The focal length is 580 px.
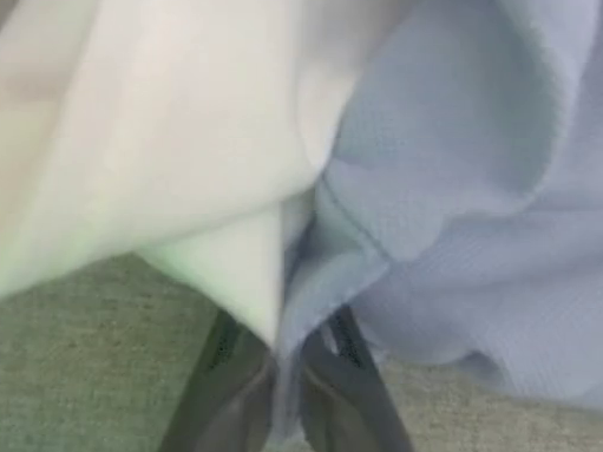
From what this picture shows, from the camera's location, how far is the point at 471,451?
0.11 metres

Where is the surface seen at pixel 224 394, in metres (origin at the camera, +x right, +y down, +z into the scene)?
(-0.010, 0.022, 0.074)

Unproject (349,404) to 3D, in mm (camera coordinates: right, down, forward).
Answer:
(6, 22, 72)

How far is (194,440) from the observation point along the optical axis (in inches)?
2.62

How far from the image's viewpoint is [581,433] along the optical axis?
0.11m

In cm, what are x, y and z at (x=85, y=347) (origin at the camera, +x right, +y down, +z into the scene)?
(-3.5, 2.0, 9.1)

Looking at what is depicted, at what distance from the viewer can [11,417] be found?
0.291 feet

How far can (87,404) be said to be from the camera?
9.2 centimetres

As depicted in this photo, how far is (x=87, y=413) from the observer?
3.61 inches

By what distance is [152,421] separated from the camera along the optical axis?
3.70 inches

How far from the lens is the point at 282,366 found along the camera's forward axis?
0.274 feet

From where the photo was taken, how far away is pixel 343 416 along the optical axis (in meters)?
0.07
